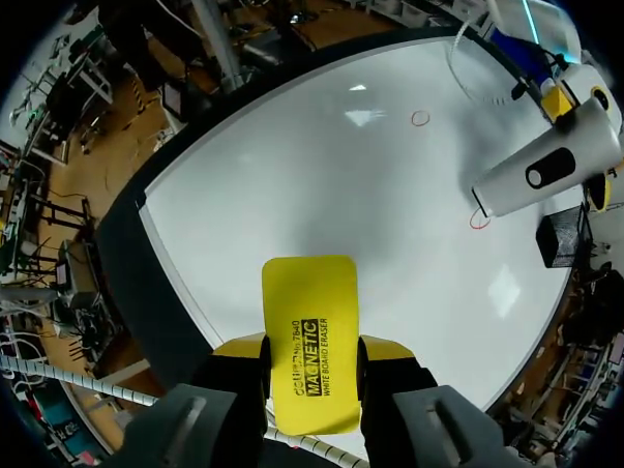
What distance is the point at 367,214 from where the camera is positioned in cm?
22.5

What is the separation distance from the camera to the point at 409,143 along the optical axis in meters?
0.24

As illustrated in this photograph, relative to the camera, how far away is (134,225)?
23.7cm

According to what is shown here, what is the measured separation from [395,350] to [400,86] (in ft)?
1.11

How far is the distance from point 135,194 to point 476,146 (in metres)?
0.51

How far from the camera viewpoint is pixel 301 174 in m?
0.23

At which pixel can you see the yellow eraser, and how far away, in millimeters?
(312, 341), 91 millimeters

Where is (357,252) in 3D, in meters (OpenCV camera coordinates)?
(0.046, 0.018, 0.219)

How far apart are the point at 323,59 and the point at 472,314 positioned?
42.6 cm

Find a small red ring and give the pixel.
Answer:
[479, 220]

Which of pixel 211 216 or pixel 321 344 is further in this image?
pixel 211 216

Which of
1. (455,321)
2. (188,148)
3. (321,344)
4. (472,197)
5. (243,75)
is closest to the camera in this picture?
(321,344)

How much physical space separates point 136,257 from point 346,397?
30.3 centimetres

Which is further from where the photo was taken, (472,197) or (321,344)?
(472,197)

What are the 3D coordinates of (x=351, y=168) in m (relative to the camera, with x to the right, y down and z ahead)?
(0.044, -0.074, 0.234)

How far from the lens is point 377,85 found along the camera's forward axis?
0.26 metres

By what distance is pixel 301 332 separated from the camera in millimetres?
91

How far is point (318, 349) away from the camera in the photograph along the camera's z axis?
0.296ft

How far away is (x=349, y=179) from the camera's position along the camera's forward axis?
0.761ft
